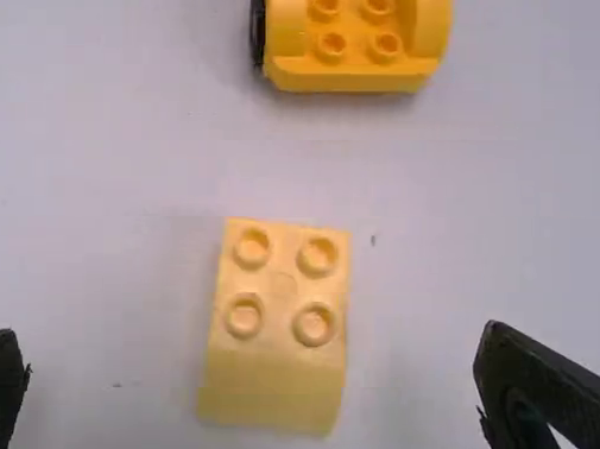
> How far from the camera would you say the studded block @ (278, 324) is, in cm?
10.9
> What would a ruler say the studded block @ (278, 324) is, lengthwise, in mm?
51
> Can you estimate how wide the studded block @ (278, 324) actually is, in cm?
3.2
